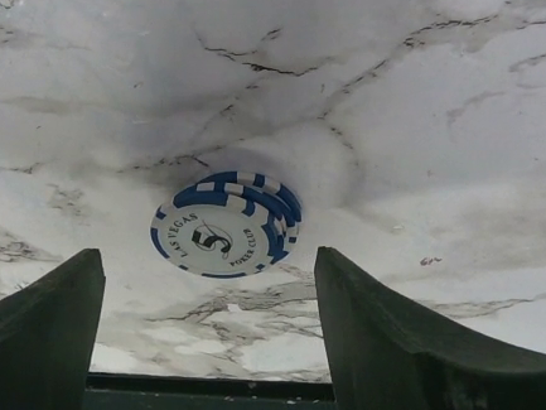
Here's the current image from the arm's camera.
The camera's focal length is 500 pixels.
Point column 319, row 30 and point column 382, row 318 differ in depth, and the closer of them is point column 382, row 318.
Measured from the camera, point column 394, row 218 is 17 cm away.
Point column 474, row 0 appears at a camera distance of 11 cm.
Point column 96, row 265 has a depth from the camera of 13 cm.
